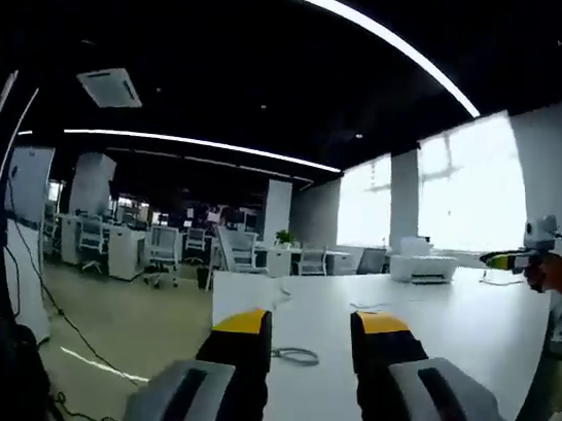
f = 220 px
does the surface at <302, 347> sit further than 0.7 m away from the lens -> no
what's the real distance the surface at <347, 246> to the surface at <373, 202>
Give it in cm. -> 114.1 cm
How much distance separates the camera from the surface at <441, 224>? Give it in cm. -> 244.4 cm
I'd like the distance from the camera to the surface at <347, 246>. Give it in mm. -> 4482 mm
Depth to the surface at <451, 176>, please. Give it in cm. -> 233.6 cm
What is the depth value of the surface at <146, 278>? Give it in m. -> 2.883 m
